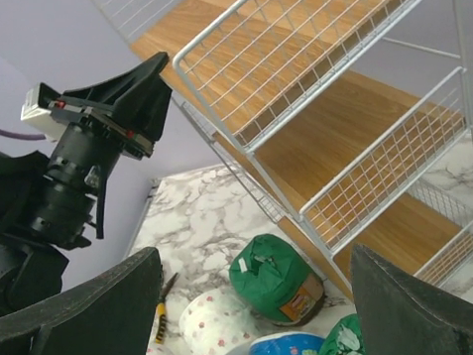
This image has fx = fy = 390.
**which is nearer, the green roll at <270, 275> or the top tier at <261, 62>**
The top tier.

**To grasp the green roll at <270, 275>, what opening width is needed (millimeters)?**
98 mm.

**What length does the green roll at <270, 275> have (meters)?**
0.143 m.

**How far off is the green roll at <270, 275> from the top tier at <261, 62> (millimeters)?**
332 mm.

